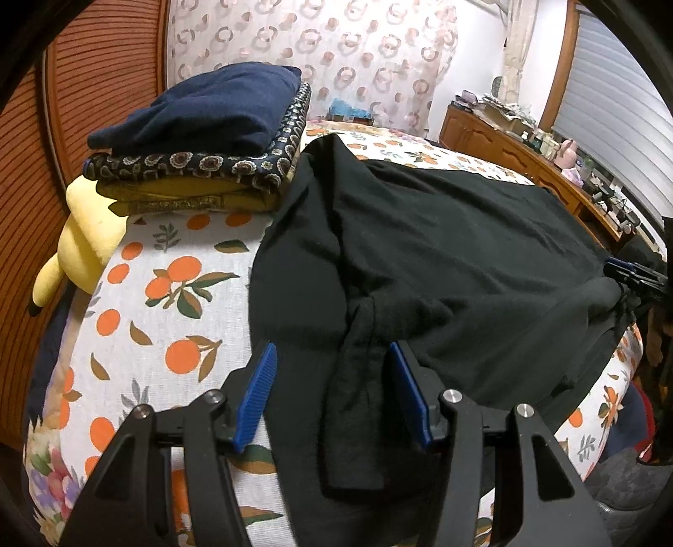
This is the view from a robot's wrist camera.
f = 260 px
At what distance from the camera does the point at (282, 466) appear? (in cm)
It's roughly 9 cm from the lens.
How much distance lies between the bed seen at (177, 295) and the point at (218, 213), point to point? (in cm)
Around 9 cm.
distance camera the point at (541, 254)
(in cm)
Approximately 21 cm.
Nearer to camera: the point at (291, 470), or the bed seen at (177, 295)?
The point at (291, 470), by the look of it.
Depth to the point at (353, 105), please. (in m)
The point at (353, 105) sits about 1.73 m away.
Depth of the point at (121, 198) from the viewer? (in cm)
About 15 cm.
